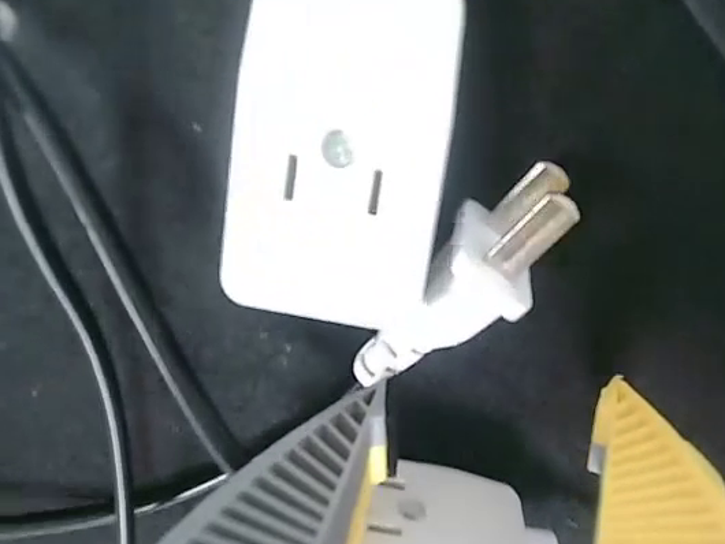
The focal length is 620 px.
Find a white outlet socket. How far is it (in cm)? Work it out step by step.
Pixel: (342, 160)
Opposite edges: (234, 135), (445, 159)
Span in the image = sqrt((445 - 234)^2 + (159 - 135)^2) = 212 px
True span ≈ 2.9 cm
Depth = focal length * true span / span in the image = 620 * 2.9 / 212 = 8.5 cm
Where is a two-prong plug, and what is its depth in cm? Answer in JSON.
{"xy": [486, 275], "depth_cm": 9.6}
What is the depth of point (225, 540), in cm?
8.3
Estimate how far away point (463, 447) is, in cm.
13.2
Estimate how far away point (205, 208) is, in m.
0.110
